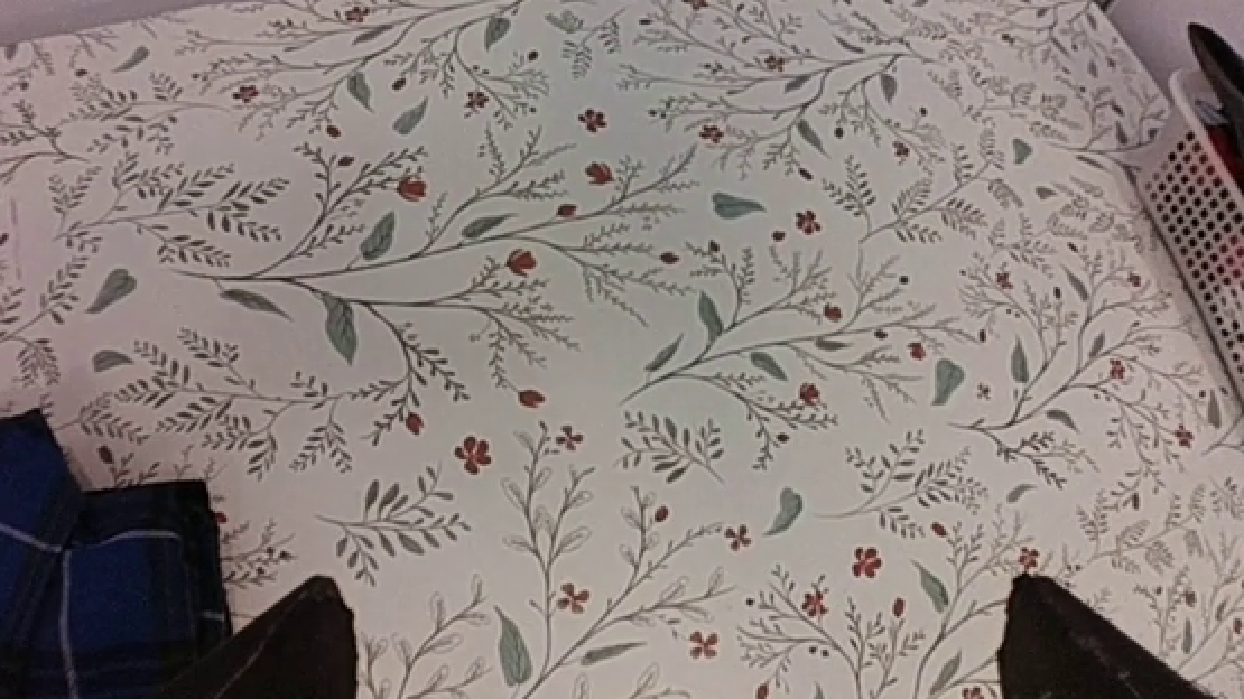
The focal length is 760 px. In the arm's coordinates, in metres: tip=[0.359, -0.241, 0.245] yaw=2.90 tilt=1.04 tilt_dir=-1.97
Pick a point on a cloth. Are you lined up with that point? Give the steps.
Cloth: pixel (97, 590)
Where the gripper would land if it went straight down: (530, 661)
Error right in the image: about -0.170 m
Error up in the image: about -0.005 m, ignoring height (the point only appears above the landing spot because of the viewpoint)
Image right, in the arm's axes = (cos(yaw), sin(yaw)) = (cos(2.90), sin(2.90)) = (-0.971, 0.239)
Image up, in the arm's axes = (-sin(yaw), cos(yaw)) = (-0.239, -0.971)
Move = error right * image right + error up * image up = -0.170 * (-0.971, 0.239) + (-0.005) * (-0.239, -0.971) = (0.166, -0.036) m
Target = tip + move = (0.359, -0.241) + (0.166, -0.036) = (0.525, -0.277) m
Length of the move = sqrt(0.166^2 + (-0.036)^2) = 0.170 m
Lined up (within 0.02 m)? 0.170 >= 0.02, so no
